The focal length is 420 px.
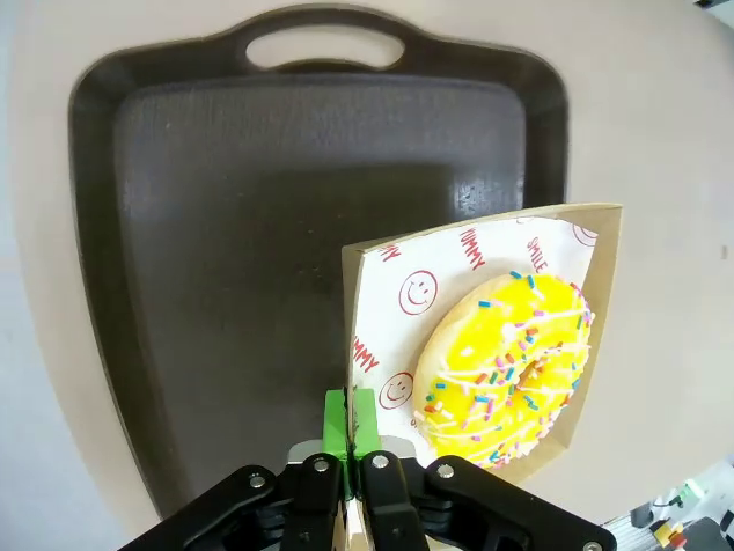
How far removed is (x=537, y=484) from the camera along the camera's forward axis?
1.134ft

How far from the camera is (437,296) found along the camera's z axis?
0.148m

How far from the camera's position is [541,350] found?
0.157m

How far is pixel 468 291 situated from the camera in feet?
0.497

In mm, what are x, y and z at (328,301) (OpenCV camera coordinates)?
(-24, 16, 253)

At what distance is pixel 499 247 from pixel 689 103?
286 millimetres

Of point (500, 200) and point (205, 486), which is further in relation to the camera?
point (205, 486)

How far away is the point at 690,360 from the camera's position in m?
0.344

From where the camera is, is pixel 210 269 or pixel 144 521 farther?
pixel 144 521

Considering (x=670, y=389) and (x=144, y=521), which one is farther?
(x=670, y=389)

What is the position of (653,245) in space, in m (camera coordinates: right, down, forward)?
(0.236, -0.025, 0.289)

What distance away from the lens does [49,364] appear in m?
0.234

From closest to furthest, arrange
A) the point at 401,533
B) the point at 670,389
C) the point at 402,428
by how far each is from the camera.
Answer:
the point at 401,533
the point at 402,428
the point at 670,389

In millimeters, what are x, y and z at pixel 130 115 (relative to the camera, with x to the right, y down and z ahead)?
(-135, -92, 201)

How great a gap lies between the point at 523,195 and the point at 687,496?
2.865 ft

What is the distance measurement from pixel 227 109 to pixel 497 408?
0.203 meters

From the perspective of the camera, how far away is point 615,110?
25.1cm

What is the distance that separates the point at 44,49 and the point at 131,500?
347 mm

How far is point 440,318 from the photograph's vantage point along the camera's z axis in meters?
0.152

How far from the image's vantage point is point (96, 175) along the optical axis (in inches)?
7.79

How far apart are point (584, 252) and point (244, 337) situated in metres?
0.196

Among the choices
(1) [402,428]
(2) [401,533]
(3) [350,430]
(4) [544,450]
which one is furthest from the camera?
(4) [544,450]

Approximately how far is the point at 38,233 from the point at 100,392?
11.9cm
